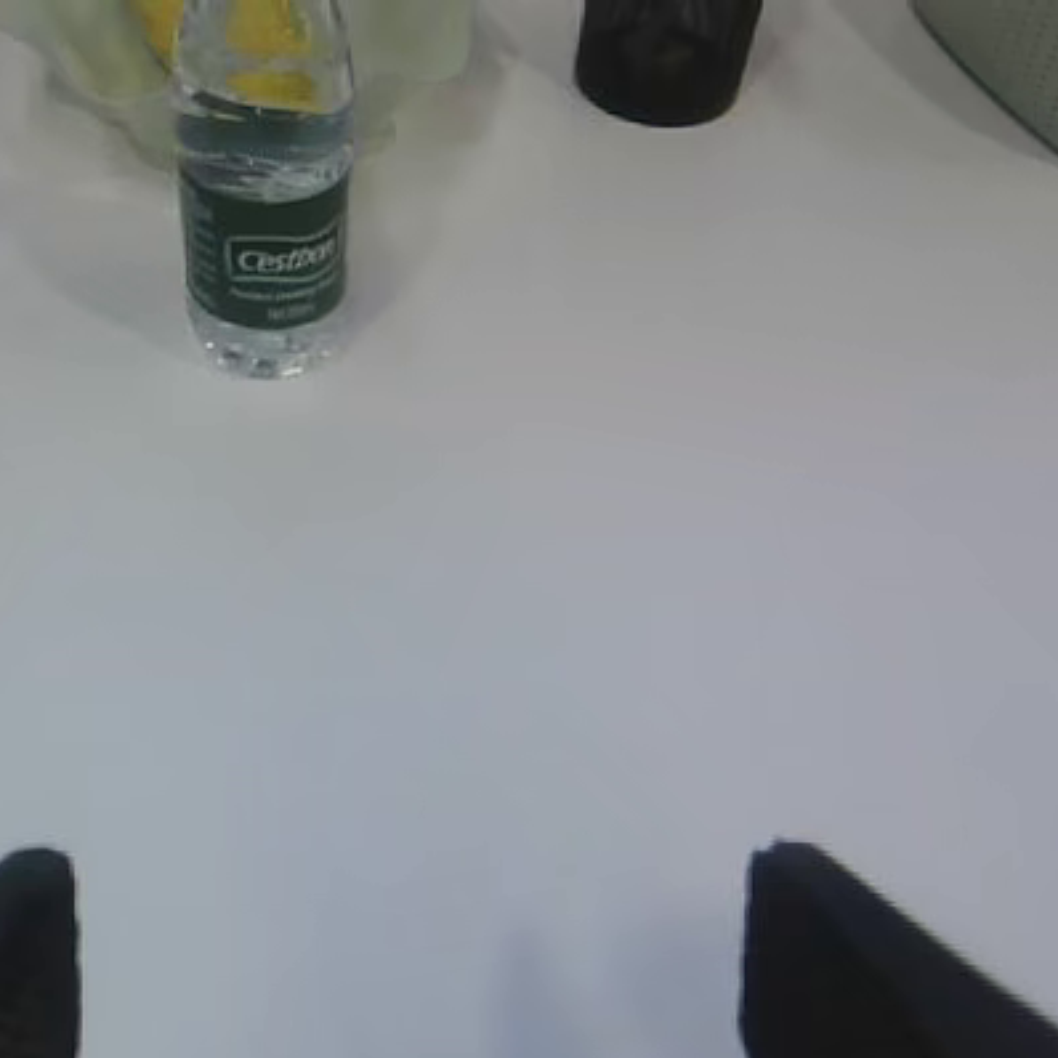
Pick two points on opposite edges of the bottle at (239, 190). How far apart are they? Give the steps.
Physical size: about 5.5 cm
Edge pixels: (182, 190), (346, 190)
Size in pixels = 346 - 182 = 164 px
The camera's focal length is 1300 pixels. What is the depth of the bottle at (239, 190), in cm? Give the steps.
Distance from the camera = focal length * physical size / size in pixels = 1300 * 5.5 / 164 = 43.6 cm
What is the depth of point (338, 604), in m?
0.43
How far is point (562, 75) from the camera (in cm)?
63.0
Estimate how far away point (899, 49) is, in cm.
66.4
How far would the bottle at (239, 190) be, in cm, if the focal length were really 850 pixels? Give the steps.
Distance from the camera = focal length * physical size / size in pixels = 850 * 5.5 / 164 = 28.5 cm
